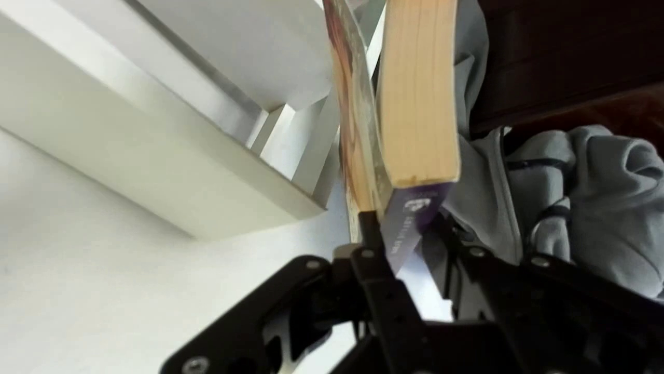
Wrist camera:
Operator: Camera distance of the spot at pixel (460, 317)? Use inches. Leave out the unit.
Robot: 5.0
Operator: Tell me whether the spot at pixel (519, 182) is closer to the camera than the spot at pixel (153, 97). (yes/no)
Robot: no
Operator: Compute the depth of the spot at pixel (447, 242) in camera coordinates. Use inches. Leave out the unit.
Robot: 5.5
